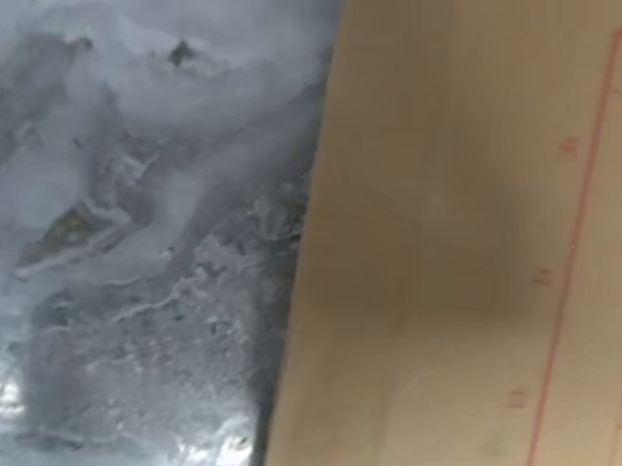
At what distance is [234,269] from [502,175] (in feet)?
0.17

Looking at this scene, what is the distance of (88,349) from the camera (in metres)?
0.12

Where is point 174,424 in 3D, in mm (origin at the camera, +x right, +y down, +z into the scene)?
(-23, 32, 123)

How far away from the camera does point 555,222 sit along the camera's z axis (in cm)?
12.0

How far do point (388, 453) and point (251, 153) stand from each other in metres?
0.06

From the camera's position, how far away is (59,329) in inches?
4.60

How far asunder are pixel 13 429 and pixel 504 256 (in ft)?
0.30

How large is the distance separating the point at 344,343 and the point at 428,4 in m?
0.06

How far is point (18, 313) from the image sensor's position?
11.5 centimetres

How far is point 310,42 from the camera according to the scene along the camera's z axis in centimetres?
11.1

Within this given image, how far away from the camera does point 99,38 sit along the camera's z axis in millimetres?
108

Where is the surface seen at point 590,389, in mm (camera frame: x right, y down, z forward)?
(59, 31, 129)

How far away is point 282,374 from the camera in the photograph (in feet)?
0.40

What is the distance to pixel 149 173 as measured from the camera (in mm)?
113

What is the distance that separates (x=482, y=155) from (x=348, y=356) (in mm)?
43

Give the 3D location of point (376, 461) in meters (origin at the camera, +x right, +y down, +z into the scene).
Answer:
(0.014, 0.041, 0.126)

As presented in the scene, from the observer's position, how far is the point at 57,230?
11.3 cm
